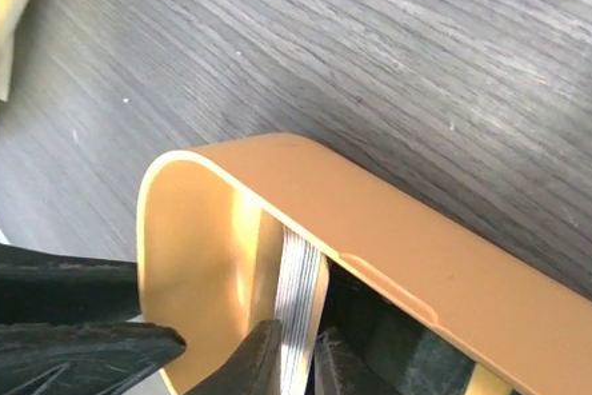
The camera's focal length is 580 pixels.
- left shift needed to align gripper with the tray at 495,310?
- Nope
